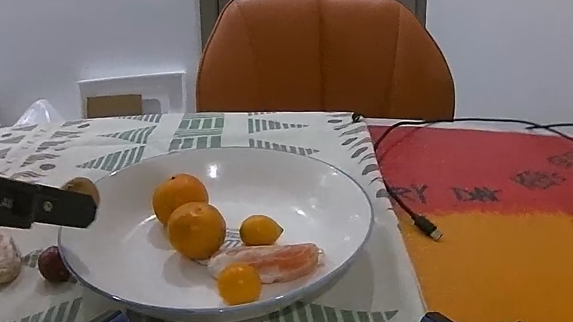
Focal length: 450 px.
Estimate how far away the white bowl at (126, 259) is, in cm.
28.2
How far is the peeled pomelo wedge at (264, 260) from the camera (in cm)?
28.0
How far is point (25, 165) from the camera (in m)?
0.462
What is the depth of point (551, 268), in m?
0.296
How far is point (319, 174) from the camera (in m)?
0.350
